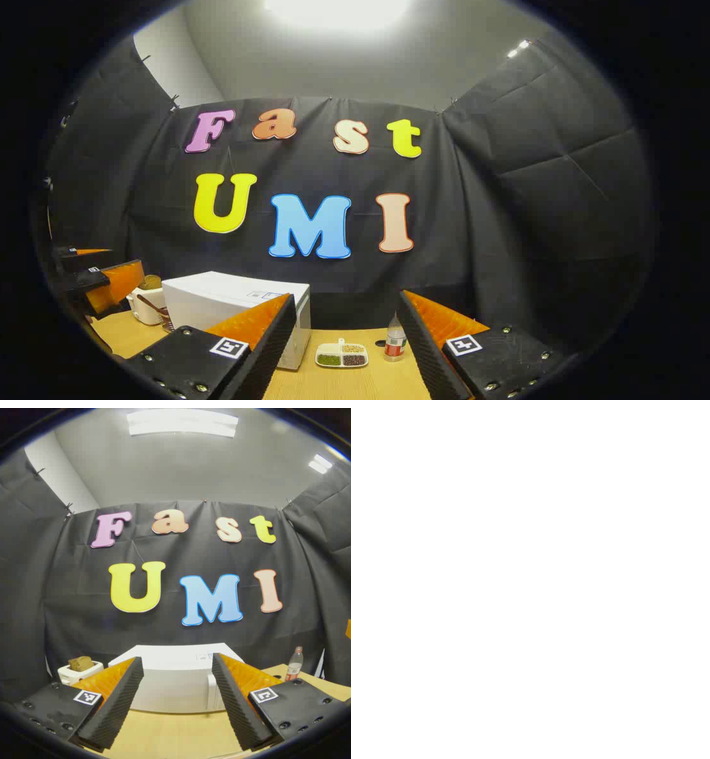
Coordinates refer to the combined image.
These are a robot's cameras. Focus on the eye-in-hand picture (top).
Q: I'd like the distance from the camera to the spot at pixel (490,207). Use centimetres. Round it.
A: 66 centimetres.
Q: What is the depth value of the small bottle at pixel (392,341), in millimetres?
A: 421 millimetres.
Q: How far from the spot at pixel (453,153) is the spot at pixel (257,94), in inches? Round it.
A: 100 inches.
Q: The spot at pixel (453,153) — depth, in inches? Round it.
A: 35 inches.
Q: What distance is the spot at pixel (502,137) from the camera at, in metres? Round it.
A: 0.57 metres.
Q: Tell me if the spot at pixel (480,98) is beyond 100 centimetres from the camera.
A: No.
